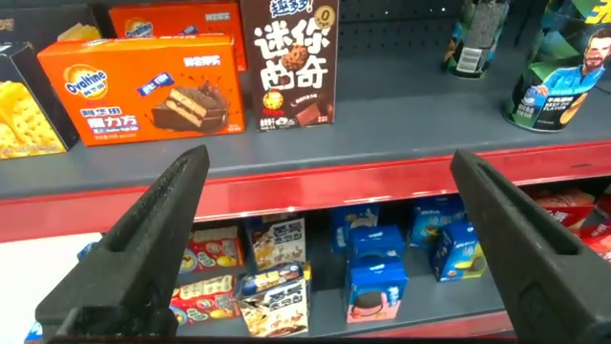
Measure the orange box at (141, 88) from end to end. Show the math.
Physical span ≈ 16.9 cm
Edges: (58, 95), (238, 81)
Apparent span = √((238 − 58)² + (95 − 81)²) = 181 px
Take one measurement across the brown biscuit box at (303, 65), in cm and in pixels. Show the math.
Physical span ≈ 8.9 cm
Edges: (249, 65), (336, 65)
Apparent span = 336 − 249 = 87 px
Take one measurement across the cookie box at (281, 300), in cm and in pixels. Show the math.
Physical span ≈ 10.7 cm
Edges: (241, 310), (307, 295)
Apparent span = √((307 − 241)² + (310 − 295)²) = 68 px
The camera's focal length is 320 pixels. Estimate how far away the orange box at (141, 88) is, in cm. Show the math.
Depth = focal length × physical span ÷ apparent span = 320 × 16.9 ÷ 181 = 29.9 cm
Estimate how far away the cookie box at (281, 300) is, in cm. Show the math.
Depth = focal length × physical span ÷ apparent span = 320 × 10.7 ÷ 68 = 50.4 cm
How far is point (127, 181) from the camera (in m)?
0.297
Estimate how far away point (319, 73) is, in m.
0.331
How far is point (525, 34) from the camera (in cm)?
59.1
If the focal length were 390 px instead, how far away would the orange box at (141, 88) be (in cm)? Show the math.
Depth = focal length × physical span ÷ apparent span = 390 × 16.9 ÷ 181 = 36.4 cm
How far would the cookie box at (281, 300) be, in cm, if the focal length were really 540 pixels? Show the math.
Depth = focal length × physical span ÷ apparent span = 540 × 10.7 ÷ 68 = 85.0 cm
